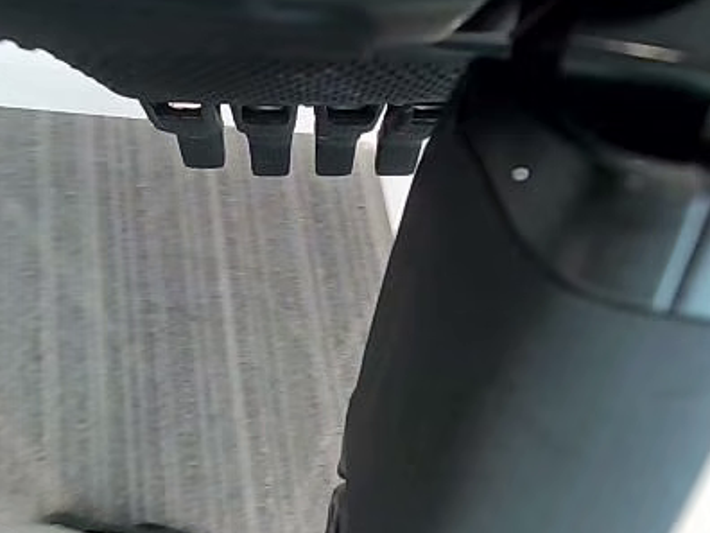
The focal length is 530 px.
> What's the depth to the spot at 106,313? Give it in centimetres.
Roughly 57.8 centimetres.
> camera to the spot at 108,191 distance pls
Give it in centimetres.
About 61.6 centimetres from the camera.
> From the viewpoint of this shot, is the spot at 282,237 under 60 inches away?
Yes
